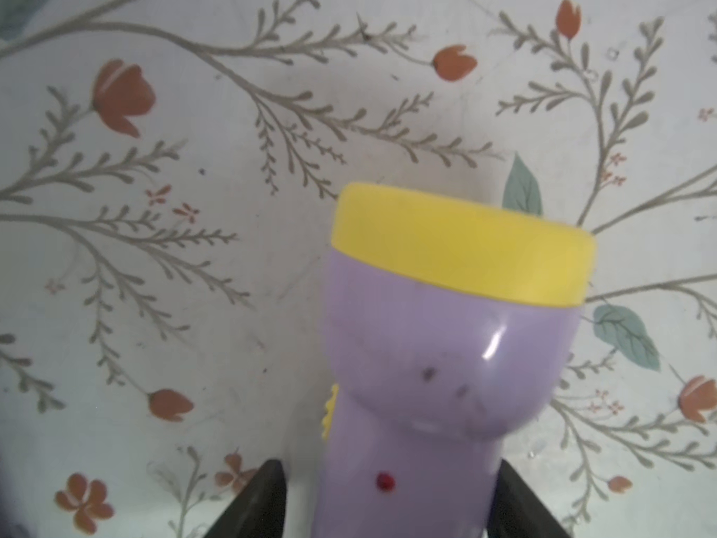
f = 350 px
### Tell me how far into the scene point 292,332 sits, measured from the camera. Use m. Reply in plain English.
Point 292,332 is at a depth of 0.093m.

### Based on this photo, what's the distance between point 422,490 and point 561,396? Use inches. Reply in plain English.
Point 422,490 and point 561,396 sit about 1.9in from each other.

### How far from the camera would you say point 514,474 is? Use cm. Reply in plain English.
The camera sees point 514,474 at a depth of 8.4cm.

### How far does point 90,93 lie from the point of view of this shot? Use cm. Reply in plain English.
Along the camera's viewing axis, point 90,93 is 9.2cm out.

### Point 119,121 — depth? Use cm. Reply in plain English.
Point 119,121 appears at a camera distance of 9.2cm.

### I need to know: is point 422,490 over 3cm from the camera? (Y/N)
Y

